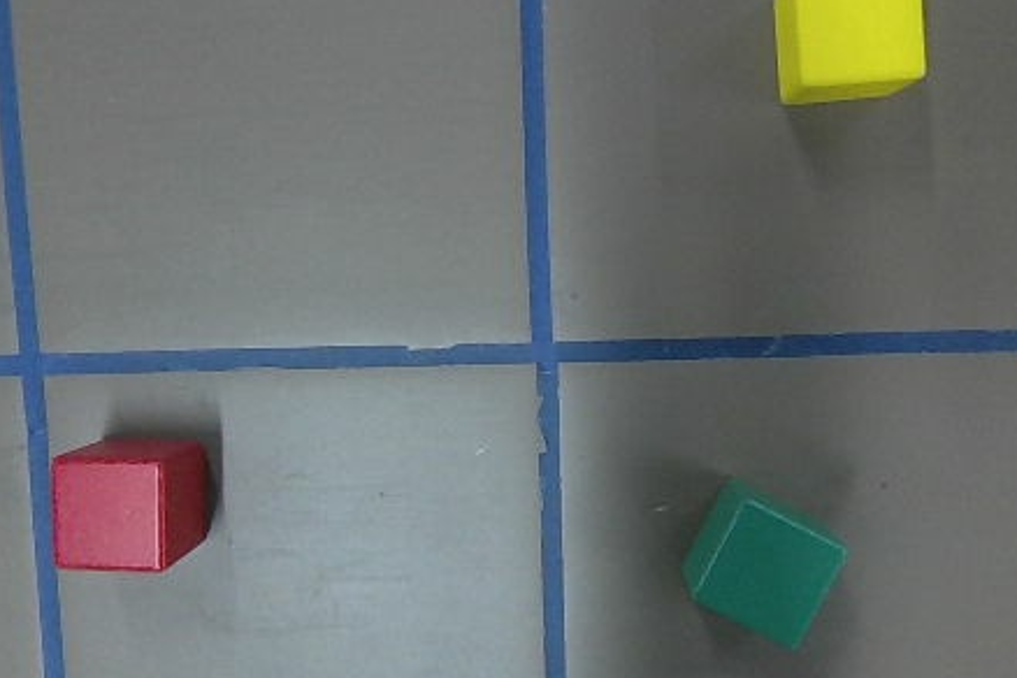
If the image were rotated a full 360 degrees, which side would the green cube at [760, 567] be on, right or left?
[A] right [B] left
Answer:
A
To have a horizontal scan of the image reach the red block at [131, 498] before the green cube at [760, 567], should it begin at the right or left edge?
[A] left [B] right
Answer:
A
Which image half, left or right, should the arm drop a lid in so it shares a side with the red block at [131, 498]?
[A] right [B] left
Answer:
B
